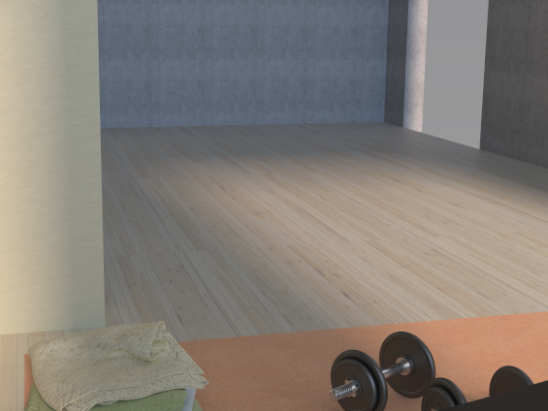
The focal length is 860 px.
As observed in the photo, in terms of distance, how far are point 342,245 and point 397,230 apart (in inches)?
16.3

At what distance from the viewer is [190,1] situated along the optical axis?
7799mm

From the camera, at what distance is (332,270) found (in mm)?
3428

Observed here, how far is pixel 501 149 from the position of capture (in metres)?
6.48

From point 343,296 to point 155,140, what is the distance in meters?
4.23

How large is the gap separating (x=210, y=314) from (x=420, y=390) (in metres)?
0.89

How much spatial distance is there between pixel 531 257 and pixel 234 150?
325 centimetres

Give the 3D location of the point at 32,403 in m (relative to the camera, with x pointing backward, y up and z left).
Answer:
(-1.94, -0.45, 0.55)

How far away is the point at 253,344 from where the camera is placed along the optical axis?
2.63m

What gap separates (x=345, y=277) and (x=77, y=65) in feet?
4.46

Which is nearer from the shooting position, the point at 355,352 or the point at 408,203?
the point at 355,352

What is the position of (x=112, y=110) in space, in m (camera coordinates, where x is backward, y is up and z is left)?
(-7.81, 0.87, 1.47)

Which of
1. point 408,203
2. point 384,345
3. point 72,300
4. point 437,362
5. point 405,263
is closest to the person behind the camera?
point 384,345

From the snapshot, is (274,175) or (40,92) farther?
(274,175)

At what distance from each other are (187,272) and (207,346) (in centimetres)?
79

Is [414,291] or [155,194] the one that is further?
[155,194]

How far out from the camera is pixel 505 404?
130 cm

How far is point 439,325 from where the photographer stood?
2831 millimetres

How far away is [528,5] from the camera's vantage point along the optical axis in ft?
19.9

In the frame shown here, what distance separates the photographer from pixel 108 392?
1893 mm

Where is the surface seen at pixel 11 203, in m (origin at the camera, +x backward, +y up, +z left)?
(-2.60, 0.01, 0.80)

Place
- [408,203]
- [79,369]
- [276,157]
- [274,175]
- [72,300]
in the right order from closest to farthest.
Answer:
[79,369] < [72,300] < [408,203] < [274,175] < [276,157]

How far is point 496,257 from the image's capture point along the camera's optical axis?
3669 millimetres
